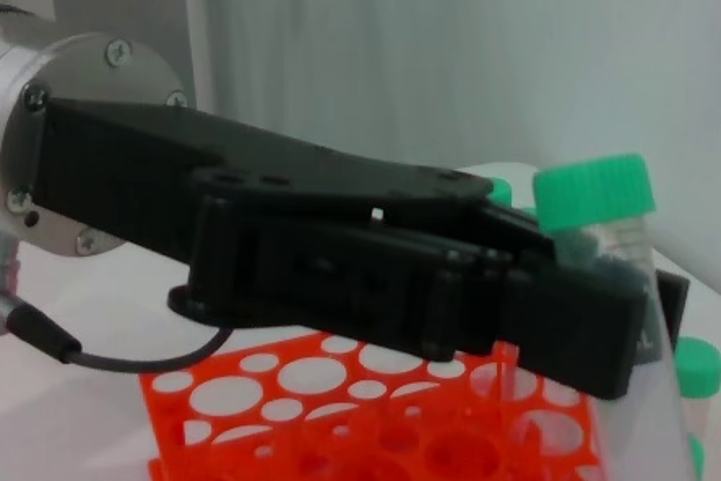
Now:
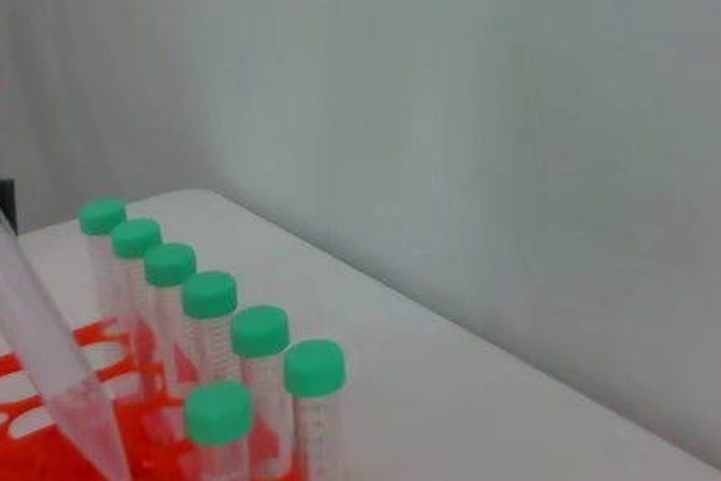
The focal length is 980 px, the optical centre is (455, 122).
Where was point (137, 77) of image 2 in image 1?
[477, 43]
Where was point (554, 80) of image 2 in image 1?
out of view
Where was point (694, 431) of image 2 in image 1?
out of view
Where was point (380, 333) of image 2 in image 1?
out of view
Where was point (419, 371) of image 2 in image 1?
out of view
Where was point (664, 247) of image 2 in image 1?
out of view
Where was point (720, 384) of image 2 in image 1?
out of view
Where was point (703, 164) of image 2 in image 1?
out of view
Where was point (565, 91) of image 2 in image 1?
out of view
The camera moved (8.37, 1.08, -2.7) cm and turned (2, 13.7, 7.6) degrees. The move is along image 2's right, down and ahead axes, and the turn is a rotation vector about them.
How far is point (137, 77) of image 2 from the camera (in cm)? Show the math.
In image 1: (477, 43)
Lens distortion: small
Corrected for the turn = (477, 43) rotated by (-2, -13.7, -7.6) degrees = (231, 89)
Shift in x = 231 - 137 = 94 px
Pixels from centre = 231 - 455 = -224 px
Depth = (focal length * move right - pixels from centre * move ahead) / shift = (980 * 8.37 - (-224) * (-2.7)) / 94 = (8202.6 - 604.8) / 94 = 7597.8 / 94 = 80.8 cm
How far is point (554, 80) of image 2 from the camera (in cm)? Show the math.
In image 1: out of view, so can't triangulate
Depth by eye: about 48.7 cm
